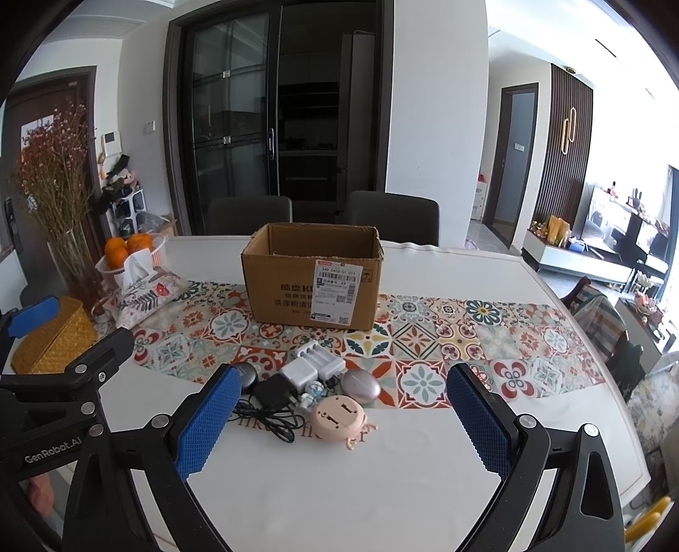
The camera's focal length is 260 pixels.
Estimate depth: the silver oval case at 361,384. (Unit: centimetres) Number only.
36.1

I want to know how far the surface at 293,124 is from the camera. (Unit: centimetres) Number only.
298.4

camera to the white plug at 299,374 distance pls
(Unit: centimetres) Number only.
37.4

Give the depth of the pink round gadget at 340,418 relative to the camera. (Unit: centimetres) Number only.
30.7

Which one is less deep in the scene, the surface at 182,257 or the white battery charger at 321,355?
white battery charger at 321,355

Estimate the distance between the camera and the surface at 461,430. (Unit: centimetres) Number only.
31.9

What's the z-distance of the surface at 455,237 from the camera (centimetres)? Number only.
168.1

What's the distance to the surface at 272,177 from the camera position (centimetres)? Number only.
161.4

